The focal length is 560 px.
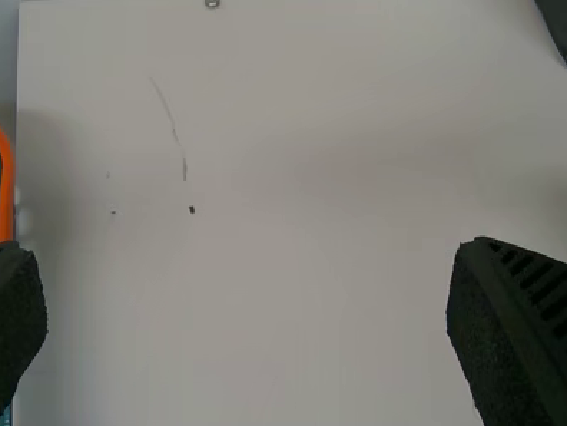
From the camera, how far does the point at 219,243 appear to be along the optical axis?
41.3cm

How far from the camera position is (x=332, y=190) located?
0.439 metres

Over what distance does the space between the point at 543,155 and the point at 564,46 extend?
119 mm

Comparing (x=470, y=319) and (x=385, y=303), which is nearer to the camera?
(x=470, y=319)

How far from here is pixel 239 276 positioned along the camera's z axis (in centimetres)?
40.4

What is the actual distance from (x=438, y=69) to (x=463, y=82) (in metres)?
0.024

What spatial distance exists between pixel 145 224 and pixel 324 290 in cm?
14.1

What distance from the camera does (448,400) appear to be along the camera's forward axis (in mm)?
379

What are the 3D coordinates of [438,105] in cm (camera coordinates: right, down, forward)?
(13.4, -9.3, 48.2)

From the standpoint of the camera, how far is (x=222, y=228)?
0.418 meters

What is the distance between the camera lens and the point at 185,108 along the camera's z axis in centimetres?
46.0

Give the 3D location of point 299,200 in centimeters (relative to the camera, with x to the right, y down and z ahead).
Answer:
(1.3, -1.0, 43.3)

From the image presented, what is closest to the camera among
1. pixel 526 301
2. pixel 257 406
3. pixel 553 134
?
pixel 526 301

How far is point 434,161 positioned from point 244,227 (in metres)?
0.167

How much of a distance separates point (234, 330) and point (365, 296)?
3.84 inches

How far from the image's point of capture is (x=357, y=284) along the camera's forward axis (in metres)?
0.408

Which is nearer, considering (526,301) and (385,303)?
(526,301)

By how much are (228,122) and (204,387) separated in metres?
0.209

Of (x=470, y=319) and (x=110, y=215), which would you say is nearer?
(x=470, y=319)

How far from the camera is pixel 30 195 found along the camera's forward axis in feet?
1.369

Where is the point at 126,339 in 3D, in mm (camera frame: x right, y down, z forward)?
(-106, 85, 379)

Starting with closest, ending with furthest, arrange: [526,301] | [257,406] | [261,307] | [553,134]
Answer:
1. [526,301]
2. [257,406]
3. [261,307]
4. [553,134]

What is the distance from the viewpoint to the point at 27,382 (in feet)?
1.189
